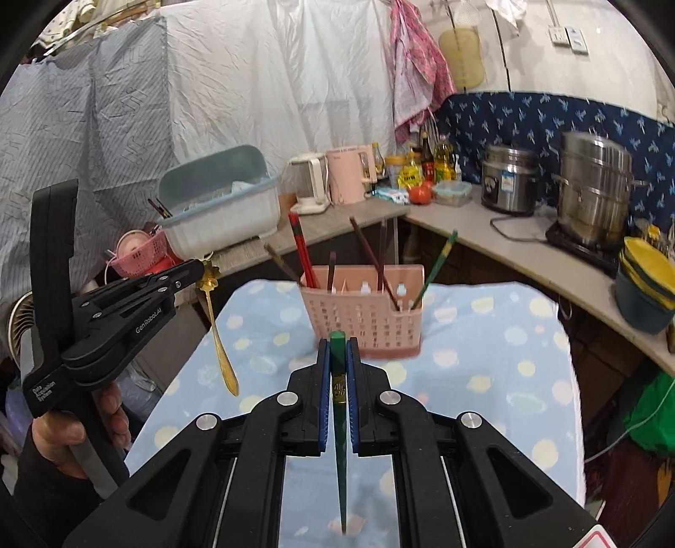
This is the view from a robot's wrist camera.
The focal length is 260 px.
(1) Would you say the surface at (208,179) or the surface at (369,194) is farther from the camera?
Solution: The surface at (369,194).
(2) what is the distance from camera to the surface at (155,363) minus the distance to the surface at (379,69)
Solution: -22.2 centimetres.
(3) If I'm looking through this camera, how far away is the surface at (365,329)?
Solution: 41.0 centimetres.
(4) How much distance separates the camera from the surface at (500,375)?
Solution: 34.4 centimetres.
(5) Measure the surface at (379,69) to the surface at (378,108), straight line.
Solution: 23.1 centimetres.
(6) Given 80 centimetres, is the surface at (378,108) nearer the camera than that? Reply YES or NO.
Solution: NO.
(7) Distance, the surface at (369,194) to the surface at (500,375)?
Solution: 89.1 centimetres.
